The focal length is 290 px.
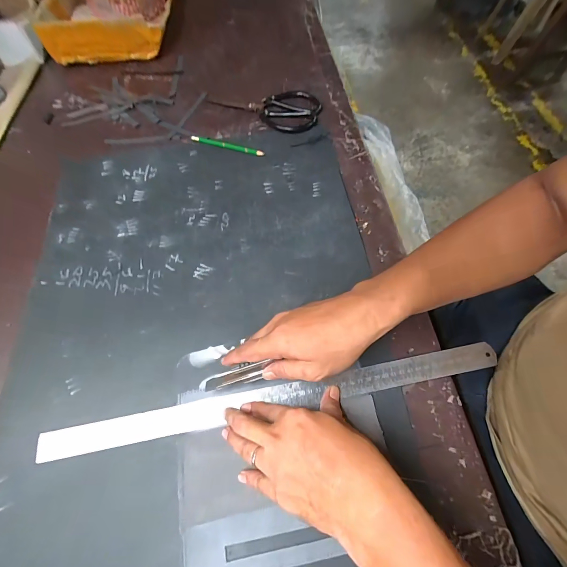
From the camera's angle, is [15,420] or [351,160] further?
[351,160]

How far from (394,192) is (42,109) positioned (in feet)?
3.94

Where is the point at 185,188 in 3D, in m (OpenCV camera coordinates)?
(-0.164, -0.159, 0.494)

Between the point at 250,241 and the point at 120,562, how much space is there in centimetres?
38.0

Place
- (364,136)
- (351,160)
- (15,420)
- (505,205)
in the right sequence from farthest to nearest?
(364,136) > (351,160) > (15,420) > (505,205)

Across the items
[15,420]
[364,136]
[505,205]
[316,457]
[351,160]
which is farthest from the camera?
[364,136]

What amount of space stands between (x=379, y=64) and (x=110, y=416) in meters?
2.55

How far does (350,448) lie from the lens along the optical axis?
0.23m

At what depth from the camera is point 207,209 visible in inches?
18.35

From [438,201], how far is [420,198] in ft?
0.32

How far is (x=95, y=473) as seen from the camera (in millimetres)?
320

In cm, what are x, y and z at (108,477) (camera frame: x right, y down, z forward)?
(-18.8, 20.9, 31.8)

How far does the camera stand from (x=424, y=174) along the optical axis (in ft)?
4.88

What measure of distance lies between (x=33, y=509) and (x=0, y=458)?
72 millimetres

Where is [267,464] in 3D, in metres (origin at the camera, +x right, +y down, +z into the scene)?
(-0.014, 0.159, 0.258)

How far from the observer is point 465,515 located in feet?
0.95

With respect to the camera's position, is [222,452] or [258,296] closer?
[222,452]

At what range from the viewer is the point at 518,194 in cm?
30.8

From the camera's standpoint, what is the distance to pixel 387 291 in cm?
27.6

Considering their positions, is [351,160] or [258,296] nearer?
[258,296]

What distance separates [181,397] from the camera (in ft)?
1.13

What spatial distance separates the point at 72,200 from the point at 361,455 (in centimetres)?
56.1

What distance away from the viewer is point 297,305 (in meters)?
0.39
